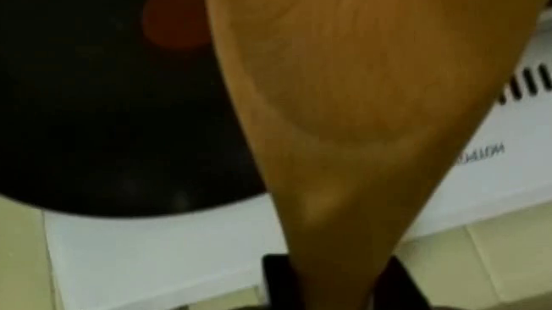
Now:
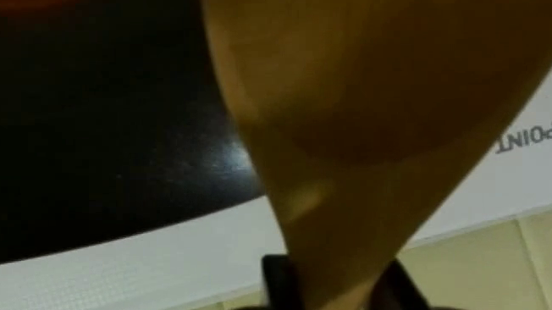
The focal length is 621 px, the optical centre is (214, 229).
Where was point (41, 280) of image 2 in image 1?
[137, 262]
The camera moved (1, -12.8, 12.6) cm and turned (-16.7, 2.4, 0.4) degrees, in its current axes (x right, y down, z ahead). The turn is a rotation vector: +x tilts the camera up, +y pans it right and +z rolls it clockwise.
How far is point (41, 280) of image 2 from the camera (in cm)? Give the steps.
In image 1: (137, 262)
Lens distortion: small
Corrected for the turn = (137, 262) rotated by (16.7, -2.4, -0.4) degrees = (107, 78)
Shift in y = 78 − 280 = -202 px
Pixels from centre = 78 − 229 = -151 px
Depth = (focal length × move down − pixels from centre × move ahead) ÷ shift = (621 × (-12.8) − (-151) × 12.6) ÷ (-202) = (-7948.8 − (-1902.6)) ÷ (-202) = -6046.2 ÷ (-202) = 29.9 cm
